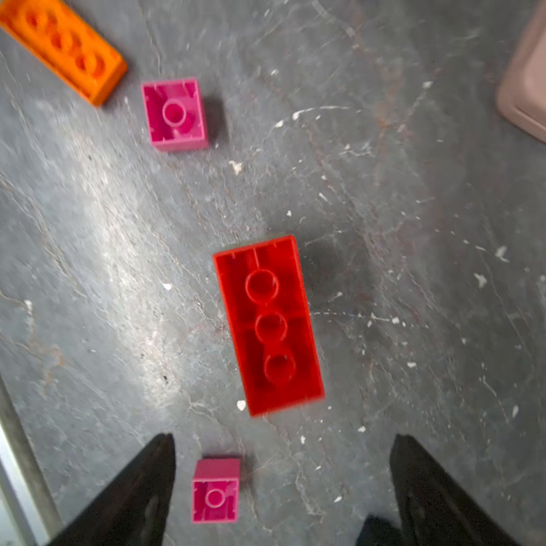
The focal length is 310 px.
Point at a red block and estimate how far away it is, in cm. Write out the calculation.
Location: (257, 270)
Edge pixels: (253, 245), (290, 405)
Apparent span = sqrt((290 - 253)^2 + (405 - 245)^2) = 164 px
Actual span: about 6.3 cm
Distance from the camera = focal length * actual span / apparent span = 310 * 6.3 / 164 = 11.9 cm
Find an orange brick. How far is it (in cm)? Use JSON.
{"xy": [42, 23], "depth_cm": 17.4}
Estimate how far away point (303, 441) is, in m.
0.24
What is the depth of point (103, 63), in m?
0.18
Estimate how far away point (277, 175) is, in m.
0.21
